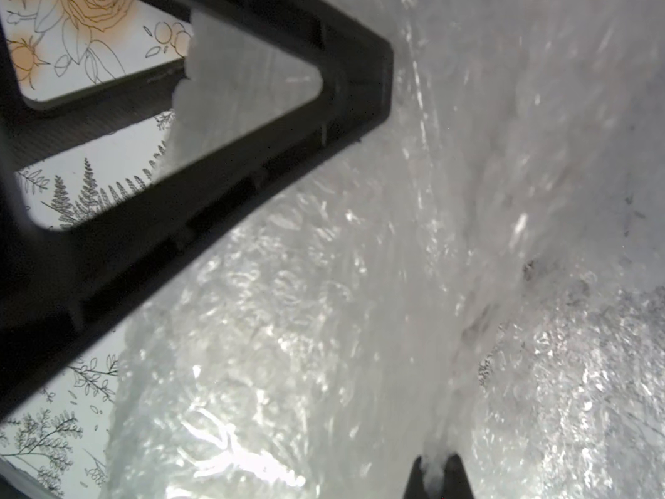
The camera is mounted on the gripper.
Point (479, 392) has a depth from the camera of 161 mm.
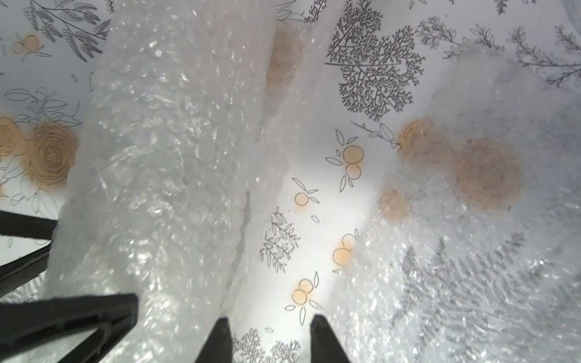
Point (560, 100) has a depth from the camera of 194 mm.
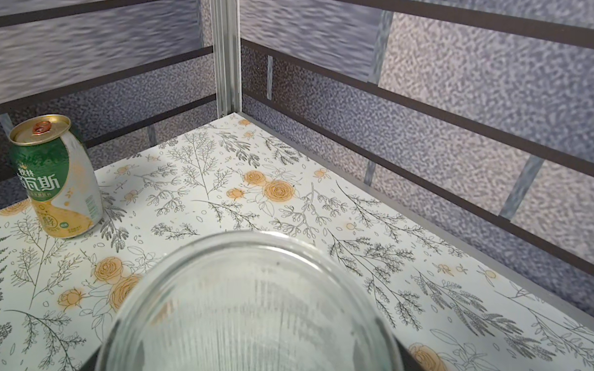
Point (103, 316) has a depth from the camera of 278 mm.
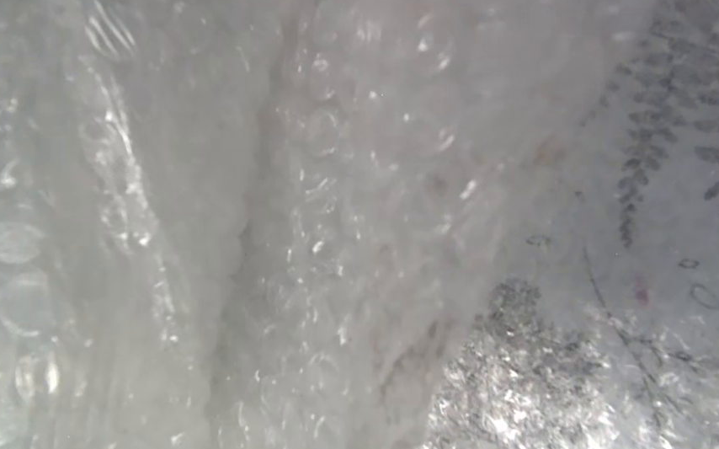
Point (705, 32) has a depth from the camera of 138 mm.
